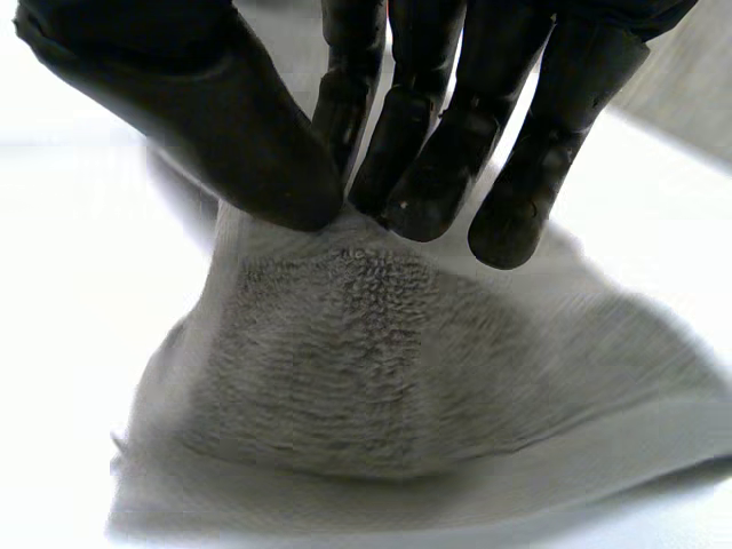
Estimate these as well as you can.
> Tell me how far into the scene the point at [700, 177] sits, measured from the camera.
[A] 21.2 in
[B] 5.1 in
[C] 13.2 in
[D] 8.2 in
A
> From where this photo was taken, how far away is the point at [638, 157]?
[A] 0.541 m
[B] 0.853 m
A
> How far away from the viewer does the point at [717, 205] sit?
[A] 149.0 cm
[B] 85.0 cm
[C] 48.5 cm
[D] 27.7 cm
C
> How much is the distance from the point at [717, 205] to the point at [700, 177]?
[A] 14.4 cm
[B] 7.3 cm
B
